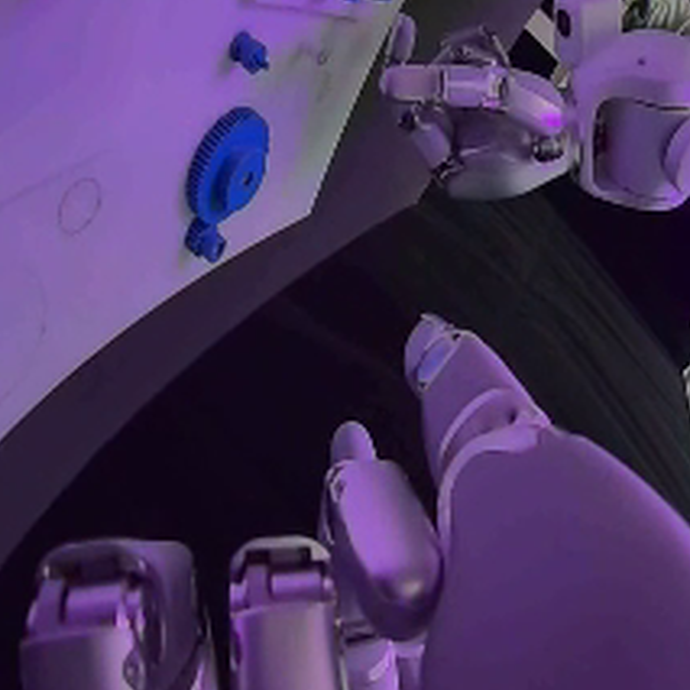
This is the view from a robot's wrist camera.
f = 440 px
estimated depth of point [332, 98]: 34.2 cm
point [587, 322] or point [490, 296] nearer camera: point [490, 296]
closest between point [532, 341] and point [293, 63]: point [293, 63]
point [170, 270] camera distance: 29.4 cm
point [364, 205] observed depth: 60.5 cm
